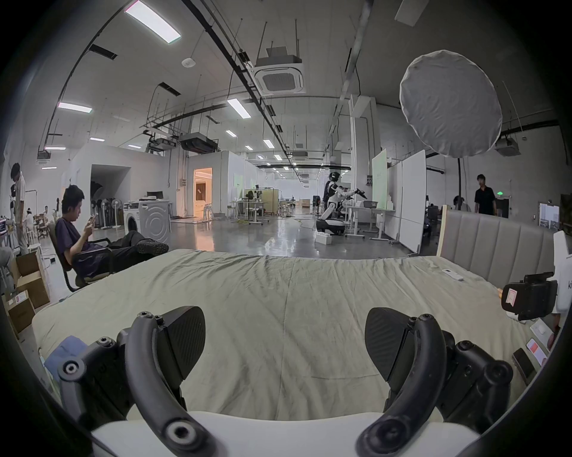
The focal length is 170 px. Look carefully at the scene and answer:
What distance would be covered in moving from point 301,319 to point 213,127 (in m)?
8.20

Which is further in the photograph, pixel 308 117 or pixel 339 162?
pixel 339 162

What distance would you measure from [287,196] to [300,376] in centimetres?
747.3

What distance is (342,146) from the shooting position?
6.67 meters

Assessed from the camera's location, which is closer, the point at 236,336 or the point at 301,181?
the point at 236,336

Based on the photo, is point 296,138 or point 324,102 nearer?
point 324,102

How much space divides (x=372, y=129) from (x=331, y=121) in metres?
1.94

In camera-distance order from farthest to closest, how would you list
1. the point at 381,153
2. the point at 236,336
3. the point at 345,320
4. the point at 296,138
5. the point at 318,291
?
the point at 296,138 > the point at 381,153 > the point at 318,291 > the point at 345,320 > the point at 236,336

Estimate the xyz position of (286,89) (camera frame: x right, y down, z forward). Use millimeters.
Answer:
(3, -2984, 2826)

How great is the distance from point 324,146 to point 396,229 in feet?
19.00

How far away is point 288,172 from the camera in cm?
751.2

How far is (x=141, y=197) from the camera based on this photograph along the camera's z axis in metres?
5.04

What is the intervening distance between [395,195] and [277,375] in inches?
160.54

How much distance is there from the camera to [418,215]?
2.30 meters

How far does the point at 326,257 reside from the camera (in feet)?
8.25

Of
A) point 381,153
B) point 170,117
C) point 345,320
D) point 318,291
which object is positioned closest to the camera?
point 345,320

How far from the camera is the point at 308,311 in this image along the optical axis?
0.50m

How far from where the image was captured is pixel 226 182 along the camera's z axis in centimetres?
680.1

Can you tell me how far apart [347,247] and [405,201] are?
61.60 inches

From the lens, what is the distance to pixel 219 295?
1.870 feet

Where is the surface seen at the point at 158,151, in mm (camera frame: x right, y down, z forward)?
(-5655, -3442, 5597)

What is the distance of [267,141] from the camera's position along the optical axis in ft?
22.99

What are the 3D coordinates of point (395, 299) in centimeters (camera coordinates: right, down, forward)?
(41.5, 26.6, 52.5)
